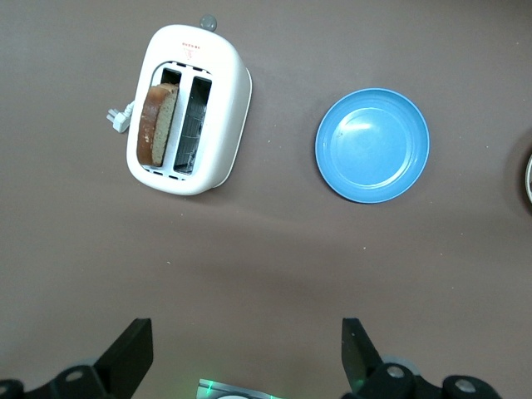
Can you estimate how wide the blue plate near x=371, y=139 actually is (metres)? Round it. Looks like 0.20 m.
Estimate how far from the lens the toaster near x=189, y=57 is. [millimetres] About 411 mm.
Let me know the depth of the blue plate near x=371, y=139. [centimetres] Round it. The depth is 57 cm.
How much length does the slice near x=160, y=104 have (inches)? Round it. 4 in or so.
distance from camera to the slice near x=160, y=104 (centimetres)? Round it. Around 38 cm.
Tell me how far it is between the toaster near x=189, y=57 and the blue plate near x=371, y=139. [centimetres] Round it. 33 cm or so.
